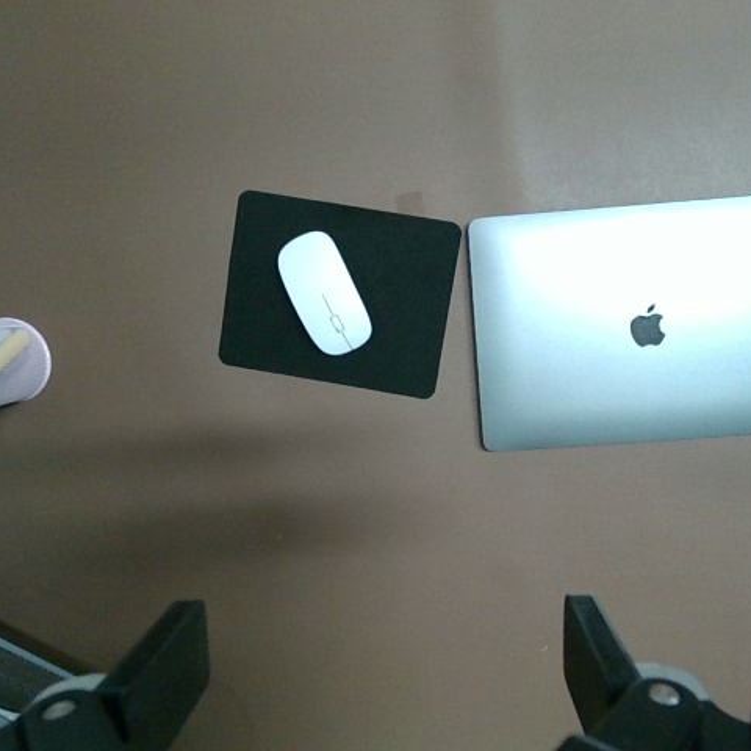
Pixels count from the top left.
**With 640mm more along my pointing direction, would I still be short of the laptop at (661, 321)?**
No.

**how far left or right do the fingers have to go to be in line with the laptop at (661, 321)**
Right 217mm.

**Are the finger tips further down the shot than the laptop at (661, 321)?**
Yes.

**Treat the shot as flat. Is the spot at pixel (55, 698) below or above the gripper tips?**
Below.

